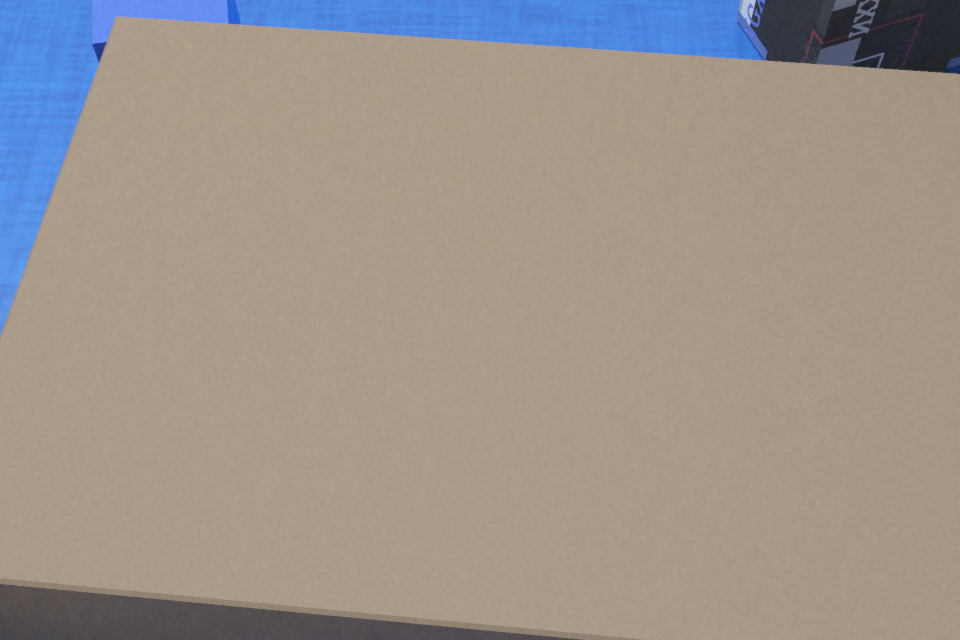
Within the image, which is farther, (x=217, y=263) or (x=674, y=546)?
(x=217, y=263)

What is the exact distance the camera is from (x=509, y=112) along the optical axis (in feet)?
0.94

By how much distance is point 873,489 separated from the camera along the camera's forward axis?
236 mm

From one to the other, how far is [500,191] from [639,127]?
3.7cm

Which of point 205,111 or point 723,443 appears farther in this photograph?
point 205,111

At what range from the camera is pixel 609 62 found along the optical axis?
29.6cm

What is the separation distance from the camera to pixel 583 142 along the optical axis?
0.28 m

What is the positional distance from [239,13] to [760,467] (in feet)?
0.72

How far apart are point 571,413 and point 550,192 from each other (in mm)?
55

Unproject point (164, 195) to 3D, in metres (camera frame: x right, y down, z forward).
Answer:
(-0.069, -0.027, 0.275)

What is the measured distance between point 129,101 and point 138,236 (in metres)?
0.04

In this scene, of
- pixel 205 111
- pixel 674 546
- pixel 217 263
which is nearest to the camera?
pixel 674 546

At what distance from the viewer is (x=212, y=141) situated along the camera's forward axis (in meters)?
0.28

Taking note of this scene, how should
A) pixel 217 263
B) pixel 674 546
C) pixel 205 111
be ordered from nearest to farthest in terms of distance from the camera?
pixel 674 546
pixel 217 263
pixel 205 111

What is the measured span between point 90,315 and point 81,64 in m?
0.13

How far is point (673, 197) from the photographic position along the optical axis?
0.900 feet

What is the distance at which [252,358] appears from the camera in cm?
25.2

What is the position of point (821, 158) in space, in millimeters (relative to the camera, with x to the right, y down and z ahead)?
(76, -36, 280)

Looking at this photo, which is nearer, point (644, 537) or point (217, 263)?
point (644, 537)

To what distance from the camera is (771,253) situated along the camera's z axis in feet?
0.87

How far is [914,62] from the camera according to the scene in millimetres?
352

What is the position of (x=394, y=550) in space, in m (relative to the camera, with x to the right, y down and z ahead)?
(-0.016, 0.042, 0.230)
